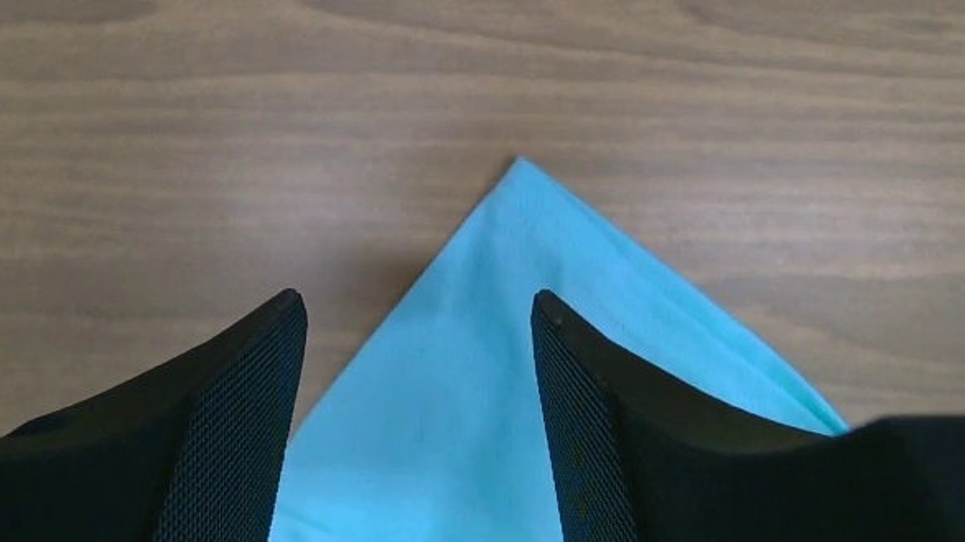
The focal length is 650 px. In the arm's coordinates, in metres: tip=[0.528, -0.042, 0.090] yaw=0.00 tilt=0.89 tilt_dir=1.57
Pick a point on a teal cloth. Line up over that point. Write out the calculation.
Teal cloth: pixel (417, 495)
Where the gripper would land: (422, 283)
Gap right in the image ≈ -0.002 m
Gap up in the image ≈ -0.071 m
Image right, in the arm's axes = (cos(yaw), sin(yaw)) = (cos(0.00), sin(0.00)) = (1.000, 0.000)
Image up, in the arm's axes = (-sin(yaw), cos(yaw)) = (0.000, 1.000)
Move = gap right * image right + gap up * image up = -0.002 * (1.000, 0.000) + (-0.071) * (0.000, 1.000) = (-0.002, -0.071) m
Target = tip + move = (0.528, -0.042) + (-0.002, -0.071) = (0.526, -0.113) m
Length of the move = sqrt((-0.002)^2 + (-0.071)^2) = 0.071 m
Lined up to begin with (within 0.02 m)? 0.071 >= 0.02, so no
